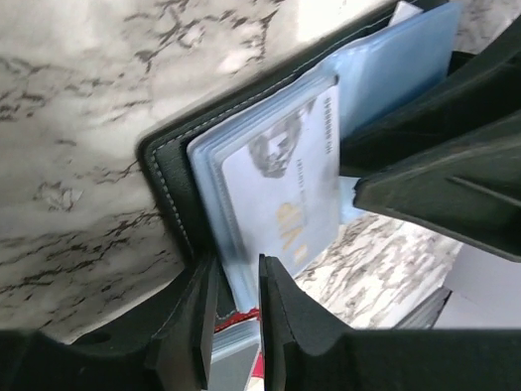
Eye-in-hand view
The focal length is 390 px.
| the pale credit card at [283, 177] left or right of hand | Right. |
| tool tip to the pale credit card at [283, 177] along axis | 21 mm. |
